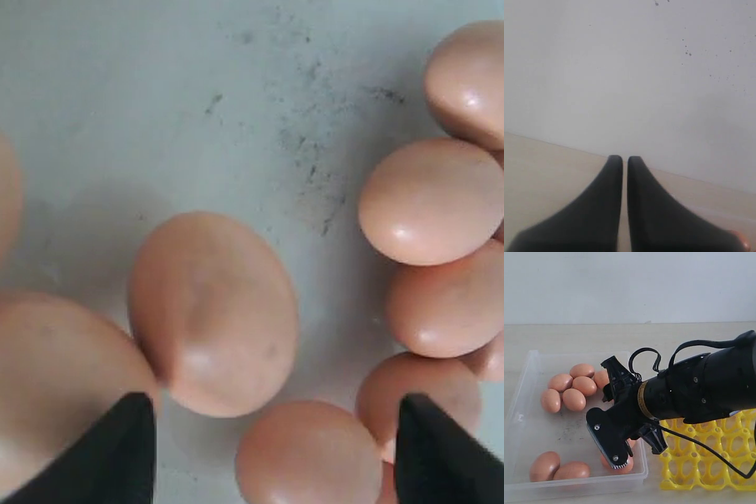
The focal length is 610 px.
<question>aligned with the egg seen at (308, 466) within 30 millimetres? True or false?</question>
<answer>False</answer>
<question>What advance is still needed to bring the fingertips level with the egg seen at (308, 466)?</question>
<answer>54 millimetres</answer>
